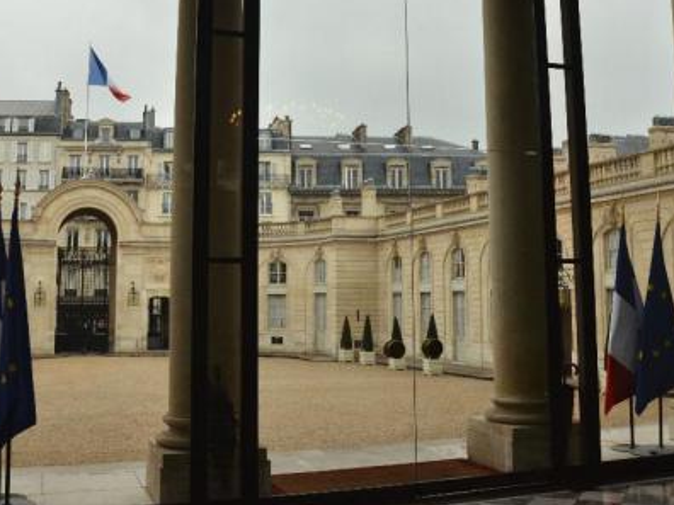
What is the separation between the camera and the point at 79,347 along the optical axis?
522 cm

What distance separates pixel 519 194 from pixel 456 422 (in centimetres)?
199

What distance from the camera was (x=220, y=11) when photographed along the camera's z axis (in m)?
4.83

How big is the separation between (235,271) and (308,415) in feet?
5.35

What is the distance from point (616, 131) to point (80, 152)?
4142mm

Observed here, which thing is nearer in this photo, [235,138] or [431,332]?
[235,138]

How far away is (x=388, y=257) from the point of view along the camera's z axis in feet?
17.8

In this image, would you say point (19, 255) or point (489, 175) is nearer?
point (19, 255)

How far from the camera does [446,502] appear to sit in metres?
4.74

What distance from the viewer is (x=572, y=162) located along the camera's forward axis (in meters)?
5.35

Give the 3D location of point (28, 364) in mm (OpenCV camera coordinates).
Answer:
(-1787, 653, 4587)

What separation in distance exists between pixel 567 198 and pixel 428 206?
4.52 ft

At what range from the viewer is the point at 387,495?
186 inches

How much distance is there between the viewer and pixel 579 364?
17.1 ft

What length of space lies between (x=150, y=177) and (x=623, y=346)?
370 centimetres

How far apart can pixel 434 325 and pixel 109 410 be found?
7.91 feet

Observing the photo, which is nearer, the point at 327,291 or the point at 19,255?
the point at 19,255

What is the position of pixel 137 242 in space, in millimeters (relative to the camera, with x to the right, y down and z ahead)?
(-1327, -69, 5196)

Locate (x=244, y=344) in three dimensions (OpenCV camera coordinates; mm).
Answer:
(-545, 545, 4559)

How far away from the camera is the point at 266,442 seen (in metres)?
4.98

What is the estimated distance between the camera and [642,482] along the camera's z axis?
5.10 m
